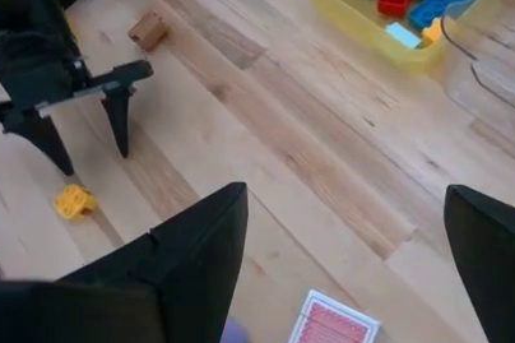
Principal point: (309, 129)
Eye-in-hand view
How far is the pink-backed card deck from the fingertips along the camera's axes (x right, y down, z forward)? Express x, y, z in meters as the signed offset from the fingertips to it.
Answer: (0.013, 0.160, 0.256)
